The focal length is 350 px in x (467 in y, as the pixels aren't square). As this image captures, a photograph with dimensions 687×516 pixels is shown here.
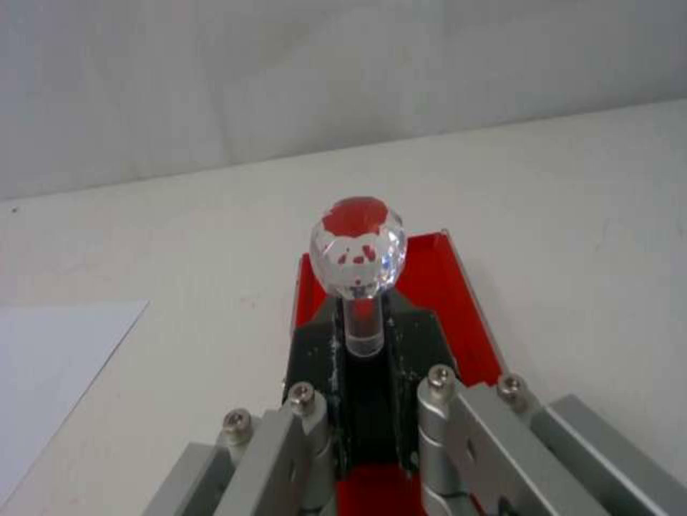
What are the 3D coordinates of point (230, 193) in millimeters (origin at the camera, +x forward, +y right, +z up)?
(326, -106, 47)

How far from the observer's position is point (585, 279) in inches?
7.35

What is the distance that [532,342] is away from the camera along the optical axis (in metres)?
0.162

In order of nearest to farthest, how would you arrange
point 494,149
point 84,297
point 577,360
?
point 577,360 < point 84,297 < point 494,149

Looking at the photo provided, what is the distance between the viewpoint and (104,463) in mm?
148

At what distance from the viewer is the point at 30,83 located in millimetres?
347

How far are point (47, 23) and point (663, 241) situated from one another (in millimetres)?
507

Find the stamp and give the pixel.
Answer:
(358, 248)

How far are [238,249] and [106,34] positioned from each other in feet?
0.734

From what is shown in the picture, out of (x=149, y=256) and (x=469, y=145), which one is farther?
(x=469, y=145)

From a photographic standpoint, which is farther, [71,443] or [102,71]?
[102,71]

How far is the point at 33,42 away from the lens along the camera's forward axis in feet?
1.088

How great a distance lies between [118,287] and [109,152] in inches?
7.47

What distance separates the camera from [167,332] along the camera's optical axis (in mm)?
203

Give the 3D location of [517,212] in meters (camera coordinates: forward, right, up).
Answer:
(0.241, 0.120, 0.025)

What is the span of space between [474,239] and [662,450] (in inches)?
4.86

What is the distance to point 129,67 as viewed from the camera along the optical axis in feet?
1.099

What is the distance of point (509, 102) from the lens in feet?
1.090
